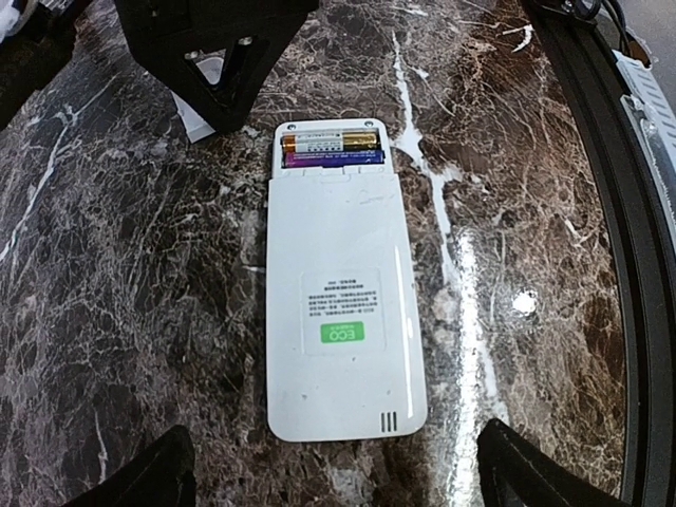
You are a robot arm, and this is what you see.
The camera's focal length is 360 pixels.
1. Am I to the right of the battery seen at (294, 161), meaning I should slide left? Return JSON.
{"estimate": true}
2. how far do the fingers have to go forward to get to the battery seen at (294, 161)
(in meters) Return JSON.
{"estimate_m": 0.094}
